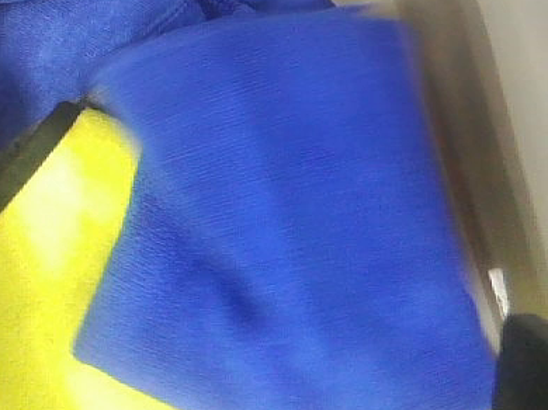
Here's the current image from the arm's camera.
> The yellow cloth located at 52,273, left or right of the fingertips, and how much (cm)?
I'd say 6.5 centimetres to the left.
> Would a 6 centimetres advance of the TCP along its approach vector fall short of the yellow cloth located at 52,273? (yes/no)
Yes
